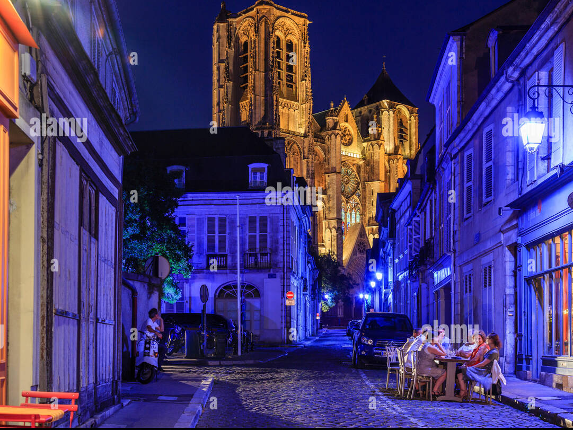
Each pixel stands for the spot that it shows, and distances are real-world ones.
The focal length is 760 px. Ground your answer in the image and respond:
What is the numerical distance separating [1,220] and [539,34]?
12.9m

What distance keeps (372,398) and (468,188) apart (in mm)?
12614

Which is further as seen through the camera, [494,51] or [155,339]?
[494,51]

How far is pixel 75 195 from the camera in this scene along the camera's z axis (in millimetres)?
9089

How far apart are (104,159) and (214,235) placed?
33.1 metres

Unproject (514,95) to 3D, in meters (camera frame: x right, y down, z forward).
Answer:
(5.44, -2.85, 18.23)

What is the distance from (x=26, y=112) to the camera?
703cm

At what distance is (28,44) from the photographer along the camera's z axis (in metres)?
6.88

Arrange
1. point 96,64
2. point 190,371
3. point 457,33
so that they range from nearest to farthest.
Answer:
point 96,64
point 190,371
point 457,33

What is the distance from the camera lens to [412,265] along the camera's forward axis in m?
40.2

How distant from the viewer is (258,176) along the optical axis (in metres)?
45.7

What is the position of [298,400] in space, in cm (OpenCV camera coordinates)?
(20, 307, 1264)

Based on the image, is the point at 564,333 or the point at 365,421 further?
the point at 564,333

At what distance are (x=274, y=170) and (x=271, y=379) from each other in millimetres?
29449

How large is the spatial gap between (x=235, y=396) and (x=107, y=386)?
2.99m

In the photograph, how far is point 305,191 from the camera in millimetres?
66195

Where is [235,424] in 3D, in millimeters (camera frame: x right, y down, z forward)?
(-647, 2670, 9710)

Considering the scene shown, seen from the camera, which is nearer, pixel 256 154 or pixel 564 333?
pixel 564 333

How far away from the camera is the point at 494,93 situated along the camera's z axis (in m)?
19.4

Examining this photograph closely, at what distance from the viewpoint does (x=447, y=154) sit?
27311 millimetres

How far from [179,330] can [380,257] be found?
162ft
